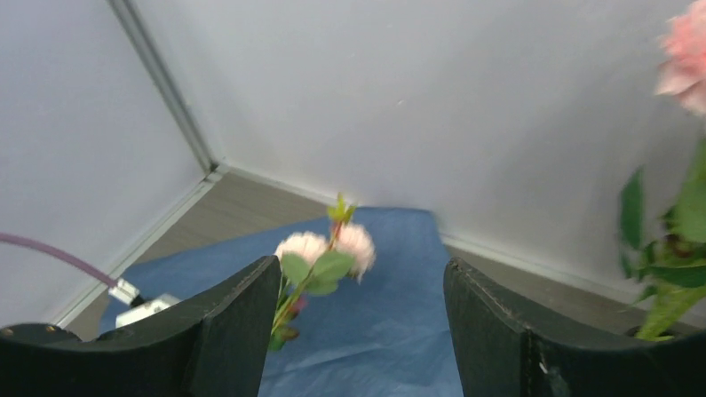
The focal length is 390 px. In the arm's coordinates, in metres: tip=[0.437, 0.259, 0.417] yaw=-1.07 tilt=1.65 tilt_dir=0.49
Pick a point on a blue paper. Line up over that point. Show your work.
Blue paper: pixel (364, 373)
Where the gripper would land: below the image
Offset right in the image ~ -0.041 m
Offset up in the image ~ 0.119 m
Image right, in the arm's axes = (cos(yaw), sin(yaw)) = (cos(-1.07), sin(-1.07)) = (0.480, -0.877)
Image up, in the arm's axes = (-sin(yaw), cos(yaw)) = (0.877, 0.480)
Move = offset right * image right + offset up * image up = -0.041 * (0.480, -0.877) + 0.119 * (0.877, 0.480) = (0.085, 0.093) m
New position = tip + move = (0.437, 0.259) + (0.085, 0.093) = (0.522, 0.352) m
Distance to move = sqrt(0.085**2 + 0.093**2) = 0.126 m
Lined up to begin with (within 0.02 m)? 0.126 >= 0.02, so no
